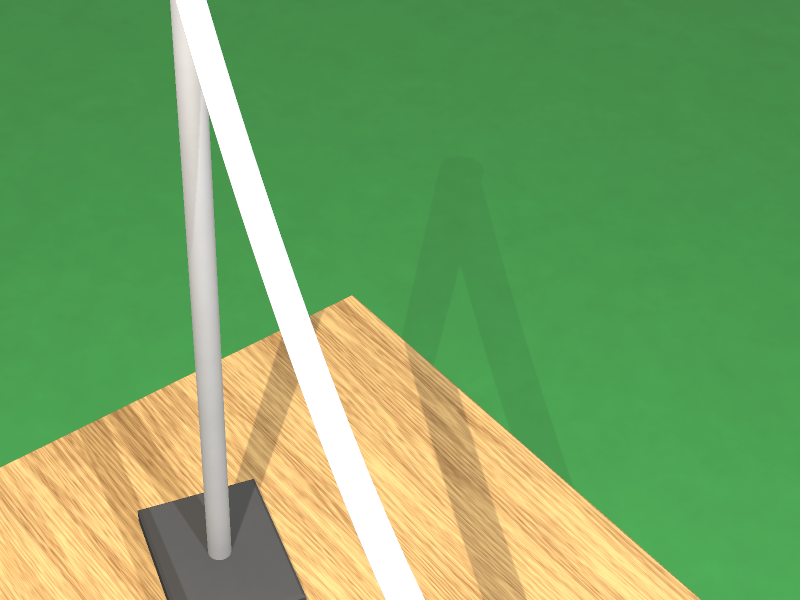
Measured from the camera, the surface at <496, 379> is 2.18m away.
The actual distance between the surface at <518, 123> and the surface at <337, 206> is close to 0.43m.
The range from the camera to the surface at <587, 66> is 2.86m.
